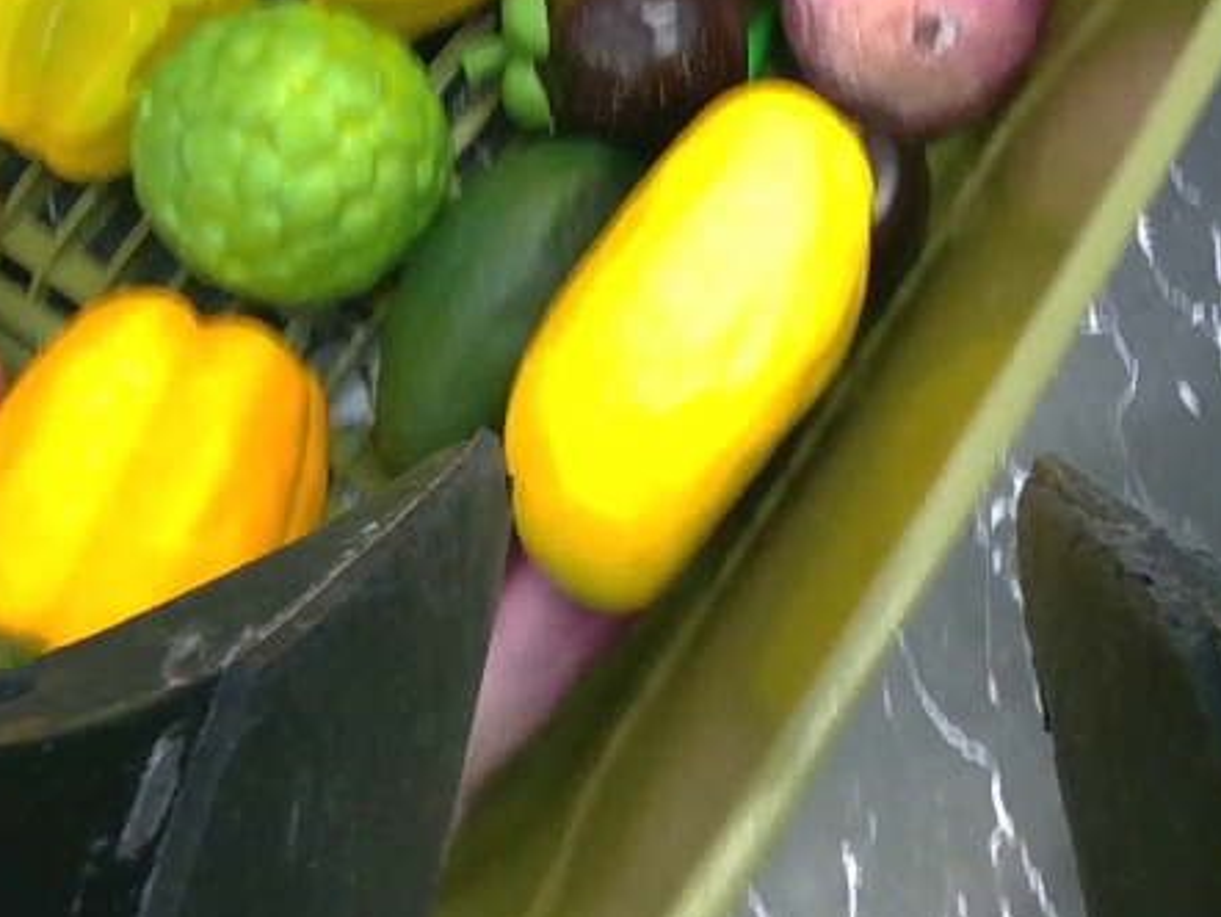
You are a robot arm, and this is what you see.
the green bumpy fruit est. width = 72 millimeters
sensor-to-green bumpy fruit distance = 266 millimeters
